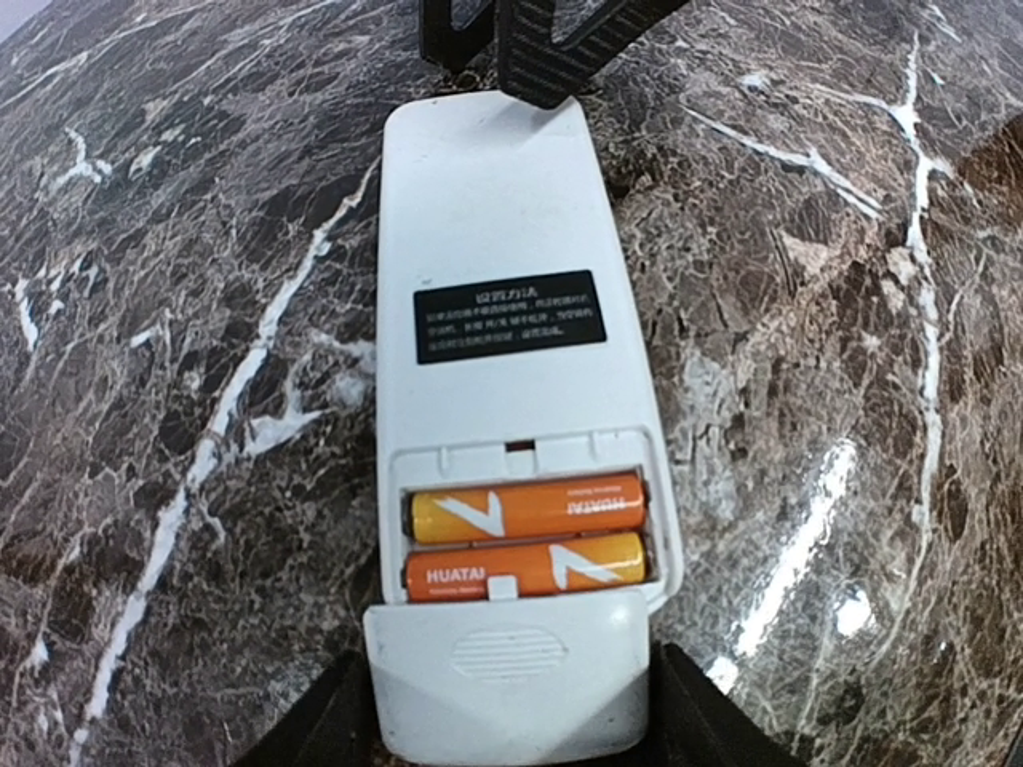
The camera sees the battery near (605, 560) at a depth of 93 millimeters.
In real life, the dark label near (549, 310) is about 36 millimeters long.
From the dark label near (549, 310) to the battery near (605, 560) it is 49 millimeters.
